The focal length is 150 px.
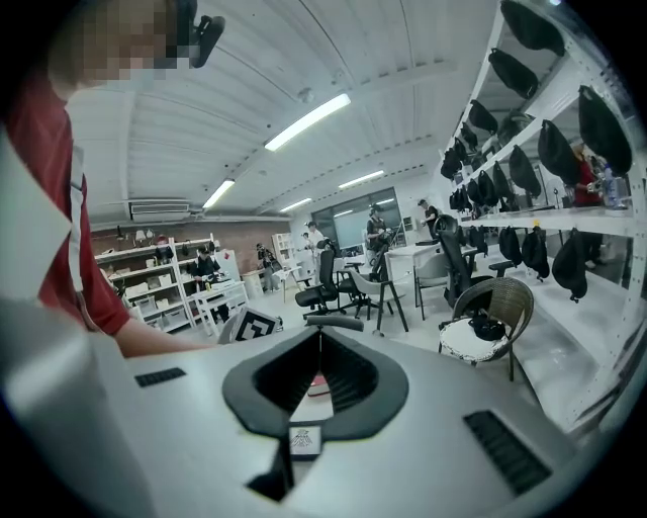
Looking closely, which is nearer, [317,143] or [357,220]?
[317,143]

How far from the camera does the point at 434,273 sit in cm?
137.7

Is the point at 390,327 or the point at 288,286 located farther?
the point at 288,286

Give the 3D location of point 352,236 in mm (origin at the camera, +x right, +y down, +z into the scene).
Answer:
(895, -505, 4580)

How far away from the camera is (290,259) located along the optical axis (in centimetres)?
459.7

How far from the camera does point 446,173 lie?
141.1 centimetres

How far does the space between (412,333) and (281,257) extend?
3901 mm

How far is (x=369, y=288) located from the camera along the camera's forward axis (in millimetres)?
1471

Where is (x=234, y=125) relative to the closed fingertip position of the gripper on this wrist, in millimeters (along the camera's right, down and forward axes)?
(-1176, -1740, 1395)

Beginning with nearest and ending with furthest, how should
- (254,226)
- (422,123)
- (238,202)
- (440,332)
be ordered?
1. (440,332)
2. (422,123)
3. (238,202)
4. (254,226)

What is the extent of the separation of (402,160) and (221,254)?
17.554 feet

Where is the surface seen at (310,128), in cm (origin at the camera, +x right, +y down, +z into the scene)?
(-18.9, -193.5, 199.6)

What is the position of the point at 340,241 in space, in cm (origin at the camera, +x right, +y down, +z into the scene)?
(53.5, -35.7, 470.6)

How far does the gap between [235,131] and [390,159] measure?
3397 mm

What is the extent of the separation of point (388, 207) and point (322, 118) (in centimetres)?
322.5

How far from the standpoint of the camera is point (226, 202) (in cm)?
378.6

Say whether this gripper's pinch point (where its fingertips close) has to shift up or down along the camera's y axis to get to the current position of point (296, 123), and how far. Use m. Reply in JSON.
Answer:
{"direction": "up", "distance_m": 1.518}

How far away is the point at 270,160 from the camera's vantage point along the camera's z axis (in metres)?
2.577

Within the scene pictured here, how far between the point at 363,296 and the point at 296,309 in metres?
1.371

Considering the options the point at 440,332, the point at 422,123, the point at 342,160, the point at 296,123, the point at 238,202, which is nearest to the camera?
the point at 440,332

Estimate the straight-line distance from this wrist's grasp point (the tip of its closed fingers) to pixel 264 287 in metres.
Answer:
5.196

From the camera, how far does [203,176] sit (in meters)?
2.303

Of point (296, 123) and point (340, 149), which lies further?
point (340, 149)

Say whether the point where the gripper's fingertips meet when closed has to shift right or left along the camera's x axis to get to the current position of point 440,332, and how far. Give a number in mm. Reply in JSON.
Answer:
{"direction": "right", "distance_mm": 1215}

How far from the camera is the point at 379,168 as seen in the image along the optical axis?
12.155 ft

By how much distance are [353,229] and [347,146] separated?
239.0 cm

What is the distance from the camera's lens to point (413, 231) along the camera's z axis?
13.644ft
